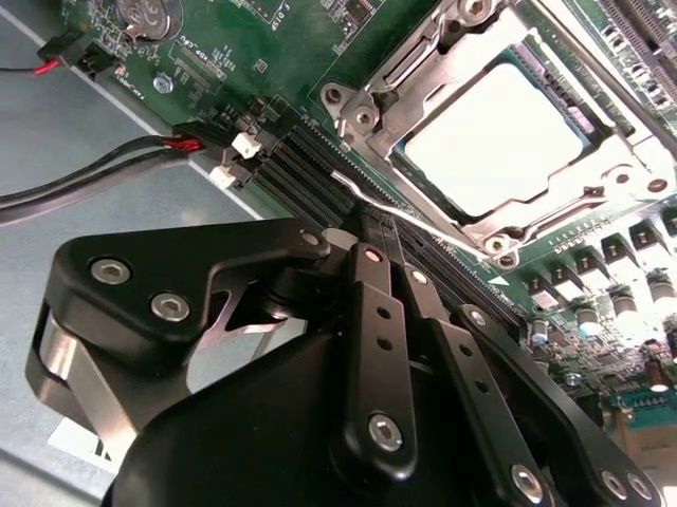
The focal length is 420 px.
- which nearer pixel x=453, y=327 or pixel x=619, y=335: pixel x=453, y=327
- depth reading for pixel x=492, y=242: 0.16 m
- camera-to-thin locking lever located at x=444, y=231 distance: 0.17 m
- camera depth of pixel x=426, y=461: 0.07 m
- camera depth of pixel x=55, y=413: 0.11 m
